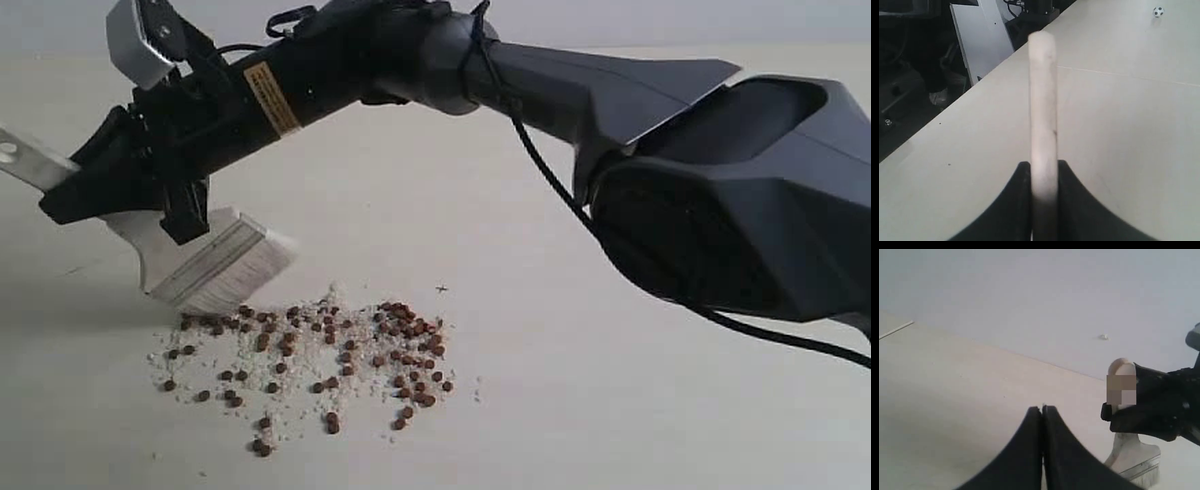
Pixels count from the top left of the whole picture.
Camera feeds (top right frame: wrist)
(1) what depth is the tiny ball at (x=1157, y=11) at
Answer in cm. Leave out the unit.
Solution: 87
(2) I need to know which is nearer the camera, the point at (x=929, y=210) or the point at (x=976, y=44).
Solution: point at (x=929, y=210)
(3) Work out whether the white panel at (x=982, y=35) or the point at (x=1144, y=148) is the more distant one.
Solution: white panel at (x=982, y=35)
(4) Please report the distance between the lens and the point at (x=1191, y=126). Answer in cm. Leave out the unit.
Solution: 39
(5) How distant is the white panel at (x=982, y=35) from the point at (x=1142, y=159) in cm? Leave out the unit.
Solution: 102
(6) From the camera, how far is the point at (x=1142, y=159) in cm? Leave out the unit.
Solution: 34
